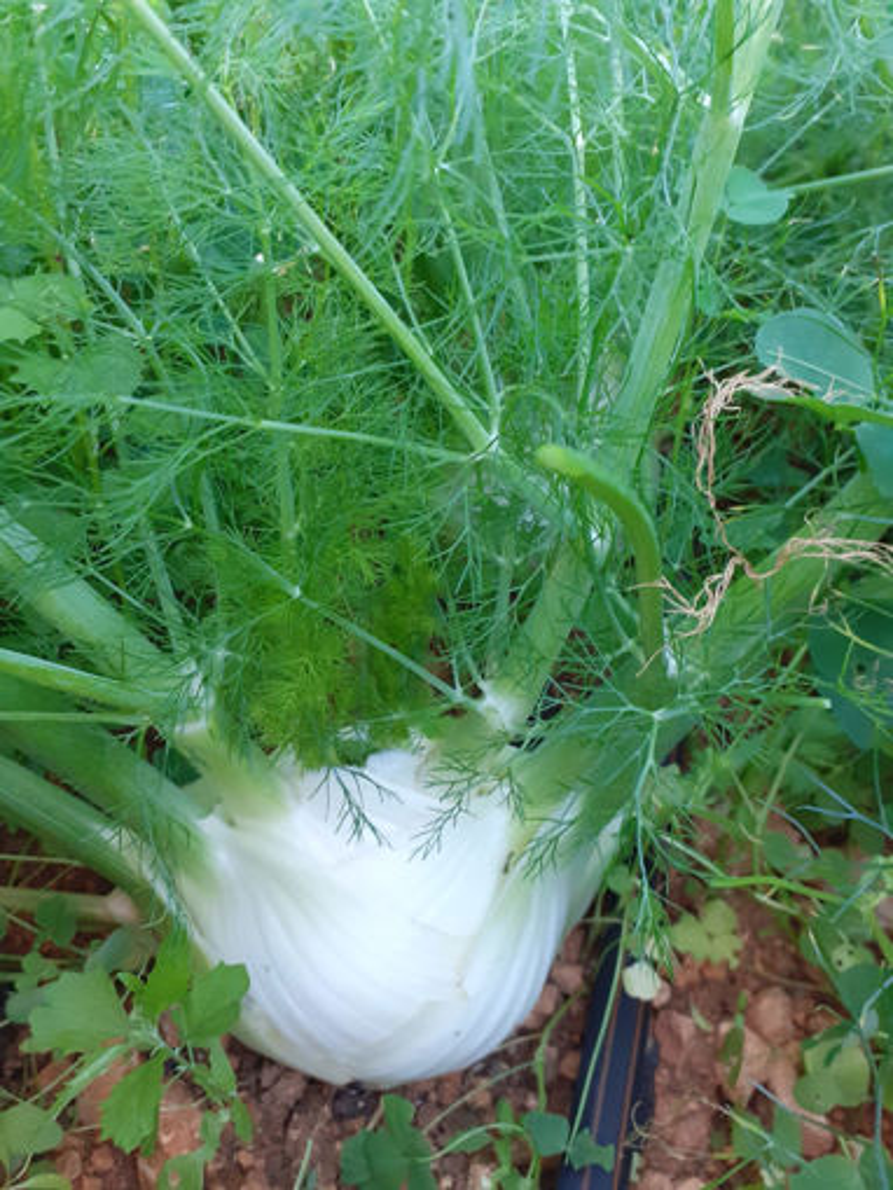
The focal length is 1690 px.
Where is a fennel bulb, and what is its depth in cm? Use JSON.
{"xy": [379, 924], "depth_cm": 44.0}
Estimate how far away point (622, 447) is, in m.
0.393
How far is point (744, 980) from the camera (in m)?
0.488
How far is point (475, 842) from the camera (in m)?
0.445
